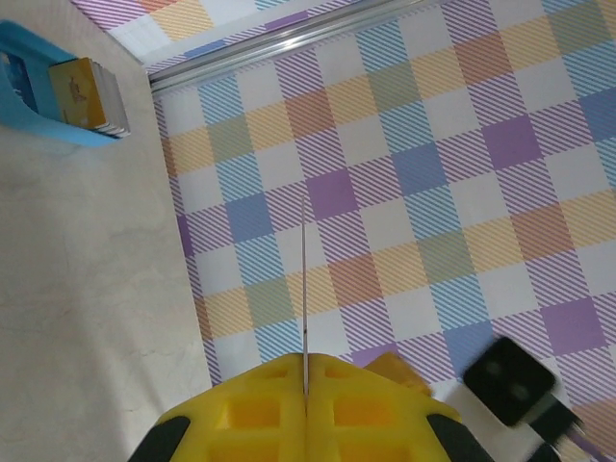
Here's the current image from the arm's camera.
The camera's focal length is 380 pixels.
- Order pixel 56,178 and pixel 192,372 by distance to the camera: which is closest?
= pixel 56,178
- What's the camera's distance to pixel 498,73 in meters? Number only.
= 0.734
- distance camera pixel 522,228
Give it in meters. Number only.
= 0.704
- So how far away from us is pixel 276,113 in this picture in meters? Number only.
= 0.803
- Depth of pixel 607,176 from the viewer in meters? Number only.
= 0.687
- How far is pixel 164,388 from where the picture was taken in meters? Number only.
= 0.538
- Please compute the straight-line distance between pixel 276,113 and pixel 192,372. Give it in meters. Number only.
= 0.533
